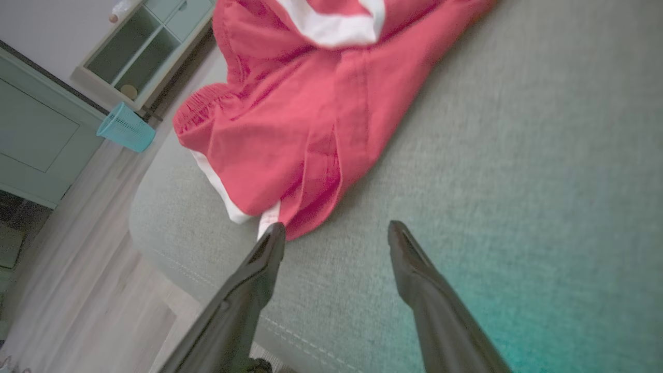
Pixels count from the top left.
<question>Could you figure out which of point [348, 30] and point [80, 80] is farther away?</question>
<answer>point [80, 80]</answer>
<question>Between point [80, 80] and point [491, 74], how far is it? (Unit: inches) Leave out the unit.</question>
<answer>90.8</answer>
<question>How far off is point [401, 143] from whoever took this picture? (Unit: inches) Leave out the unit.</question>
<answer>5.7</answer>
